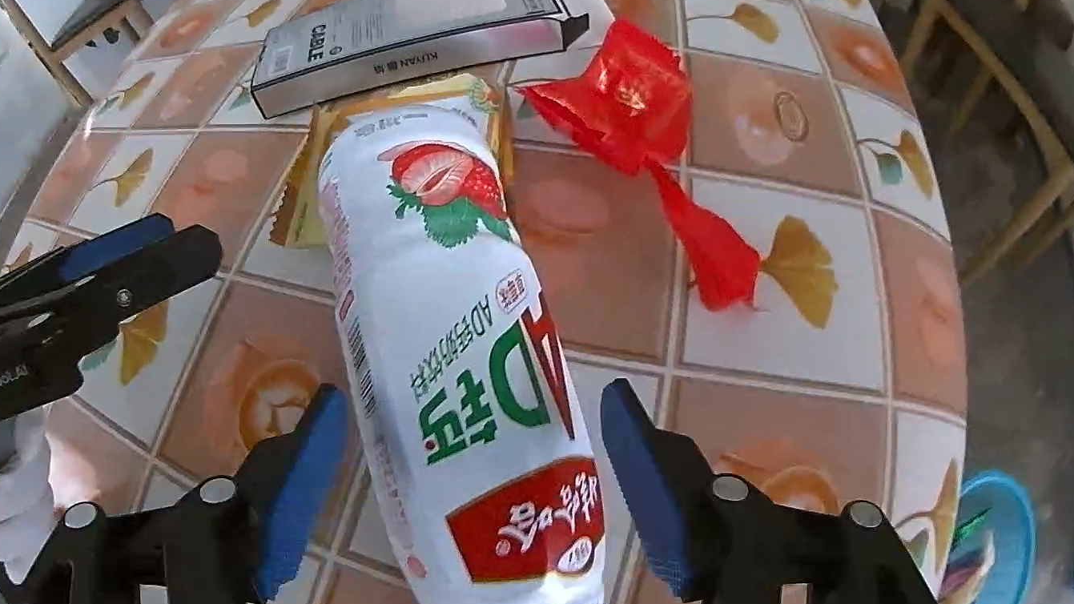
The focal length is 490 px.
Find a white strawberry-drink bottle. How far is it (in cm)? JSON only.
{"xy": [454, 354], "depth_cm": 11.5}
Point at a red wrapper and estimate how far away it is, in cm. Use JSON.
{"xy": [631, 104], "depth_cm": 21.2}
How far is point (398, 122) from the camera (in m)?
0.150
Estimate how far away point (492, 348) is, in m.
0.115
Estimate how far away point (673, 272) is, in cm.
18.3
